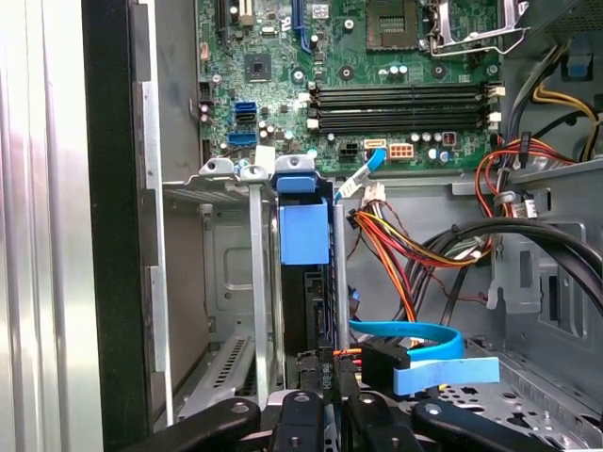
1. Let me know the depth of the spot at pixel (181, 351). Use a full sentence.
The camera sees the spot at pixel (181, 351) at a depth of 23.5 centimetres.
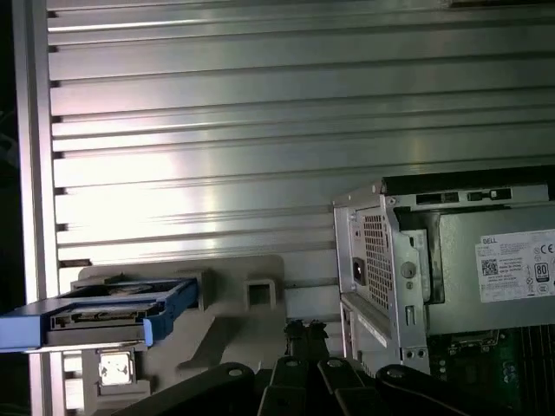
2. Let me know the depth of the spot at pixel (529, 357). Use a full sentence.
The camera sees the spot at pixel (529, 357) at a depth of 35.5 centimetres.
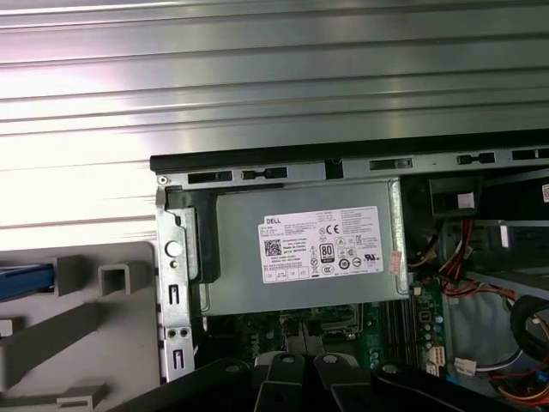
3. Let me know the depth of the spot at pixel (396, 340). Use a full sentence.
The camera sees the spot at pixel (396, 340) at a depth of 35.3 centimetres.
